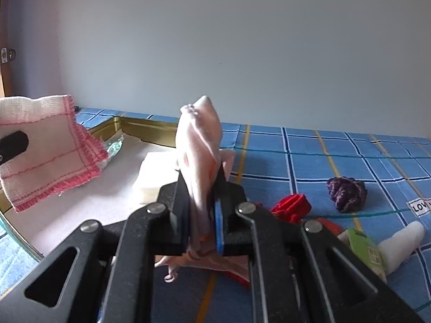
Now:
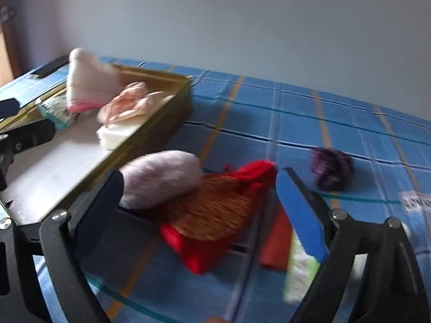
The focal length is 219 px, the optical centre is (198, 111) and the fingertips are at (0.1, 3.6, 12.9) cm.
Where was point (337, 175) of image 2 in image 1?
[355, 197]
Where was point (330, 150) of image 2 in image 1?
[344, 179]
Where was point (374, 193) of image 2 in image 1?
[386, 206]
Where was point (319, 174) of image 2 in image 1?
[338, 199]
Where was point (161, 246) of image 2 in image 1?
[221, 281]
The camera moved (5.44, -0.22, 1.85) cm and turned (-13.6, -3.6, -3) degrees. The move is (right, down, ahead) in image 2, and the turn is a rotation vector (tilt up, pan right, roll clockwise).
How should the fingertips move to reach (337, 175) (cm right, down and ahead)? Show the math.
In image 1: (355, 197)
Lens distortion: too large to triangulate
Estimated depth ≈ 20.0 cm
Right of the camera ≈ 15.5 cm
Down from the camera ≈ 7.1 cm
Offset = (right, down, depth) - fingertips = (15.5, 7.1, 20.0) - (0.1, 3.6, 12.9) = (15.4, 3.5, 7.1) cm
Would the fingertips close on that exact spot? no
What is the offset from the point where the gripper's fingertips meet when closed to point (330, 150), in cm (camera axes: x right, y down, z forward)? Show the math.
In image 1: (344, 179)
Lens distortion: too large to triangulate
Estimated depth ≈ 22.7 cm
Right of the camera ≈ 15.9 cm
Down from the camera ≈ 4.7 cm
Offset = (right, down, depth) - fingertips = (15.9, 4.7, 22.7) - (0.1, 3.6, 12.9) = (15.8, 1.1, 9.8) cm
Would the fingertips close on that exact spot? no
